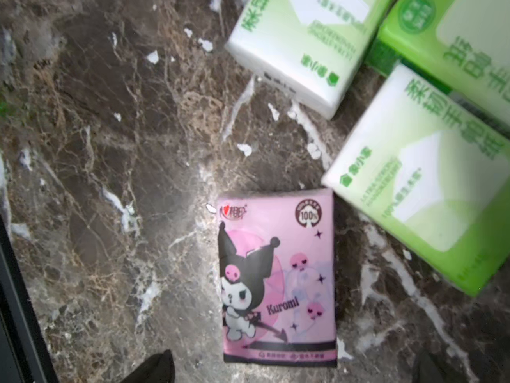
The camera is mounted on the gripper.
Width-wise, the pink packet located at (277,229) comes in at 50 mm.
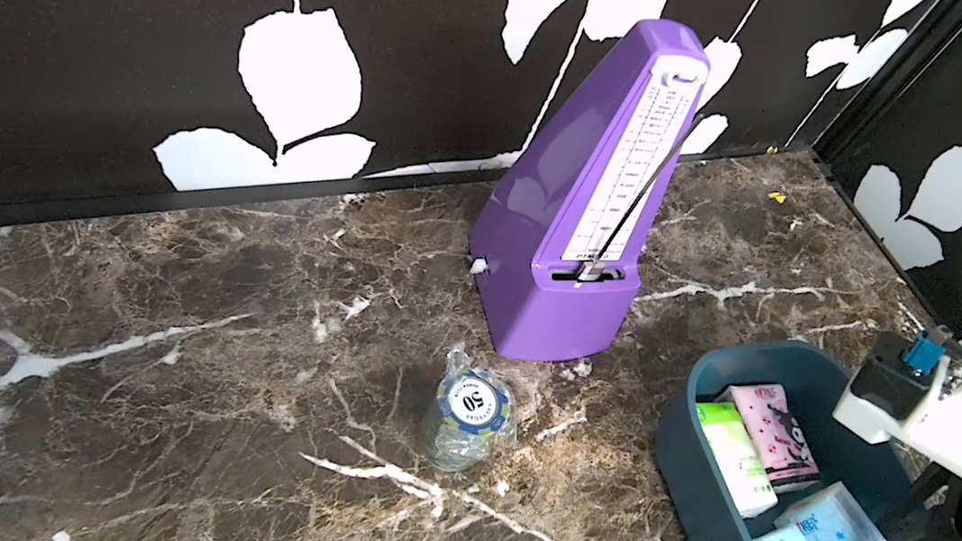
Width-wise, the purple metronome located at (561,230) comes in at 98 mm.
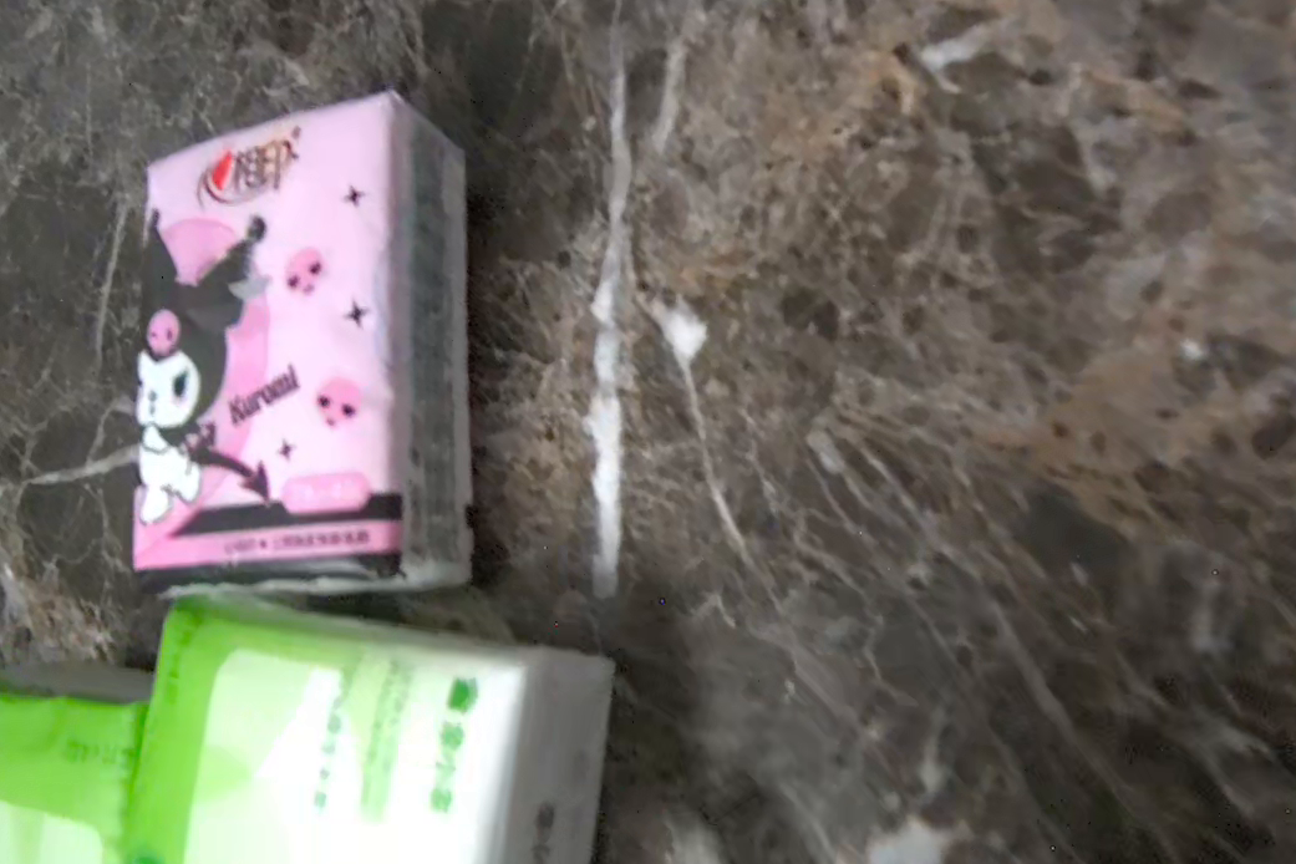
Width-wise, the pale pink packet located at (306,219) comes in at 55 mm.
